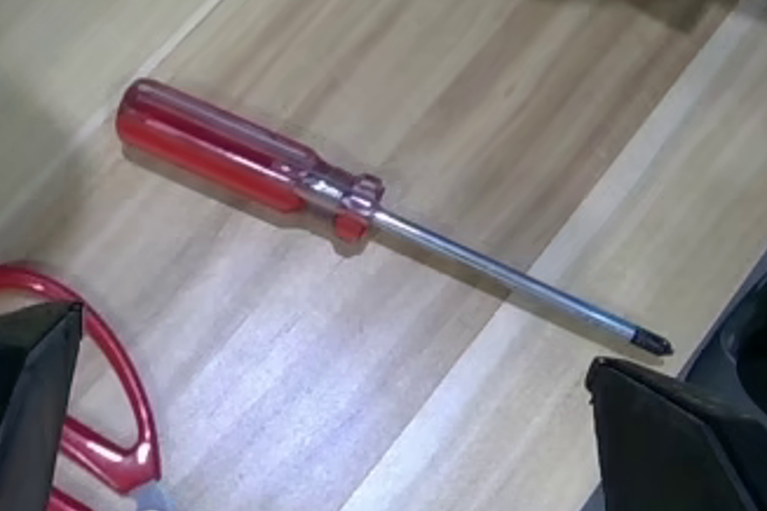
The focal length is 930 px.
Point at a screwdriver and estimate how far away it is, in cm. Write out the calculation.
Position in the image: (181, 130)
Endpoints: (120, 103), (669, 345)
Size in the image = √((669 − 120)² + (345 − 103)²) = 600 px
True size ≈ 17.9 cm
Depth = focal length × true size ÷ size in the image = 930 × 17.9 ÷ 600 = 27.7 cm
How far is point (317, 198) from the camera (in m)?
0.28
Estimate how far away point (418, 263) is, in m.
0.28
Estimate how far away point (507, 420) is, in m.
0.26
